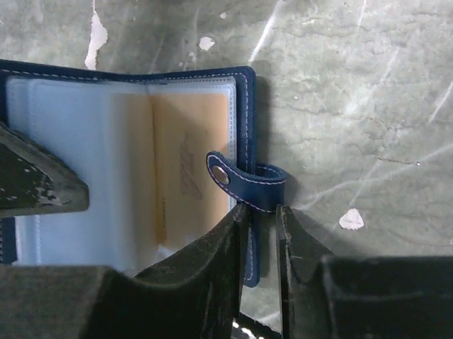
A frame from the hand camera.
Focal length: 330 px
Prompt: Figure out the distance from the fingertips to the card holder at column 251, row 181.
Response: 21 millimeters away.

